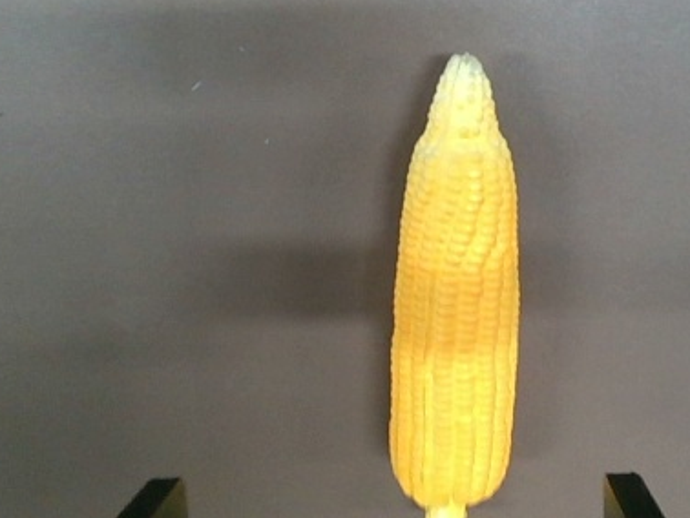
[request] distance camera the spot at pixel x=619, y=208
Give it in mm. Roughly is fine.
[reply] around 275 millimeters
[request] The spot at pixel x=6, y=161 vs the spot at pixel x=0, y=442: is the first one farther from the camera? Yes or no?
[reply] no
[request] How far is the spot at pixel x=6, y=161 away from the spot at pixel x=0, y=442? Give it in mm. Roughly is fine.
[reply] around 138 millimeters
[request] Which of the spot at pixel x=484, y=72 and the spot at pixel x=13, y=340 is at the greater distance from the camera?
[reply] the spot at pixel x=13, y=340
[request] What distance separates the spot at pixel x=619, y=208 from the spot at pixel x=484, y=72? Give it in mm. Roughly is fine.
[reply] around 78 millimeters
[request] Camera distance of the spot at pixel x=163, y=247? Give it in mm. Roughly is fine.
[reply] around 308 millimeters
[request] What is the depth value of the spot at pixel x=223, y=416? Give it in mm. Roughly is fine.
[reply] around 336 millimeters
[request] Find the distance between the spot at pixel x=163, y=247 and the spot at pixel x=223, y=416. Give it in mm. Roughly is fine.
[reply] around 84 millimeters
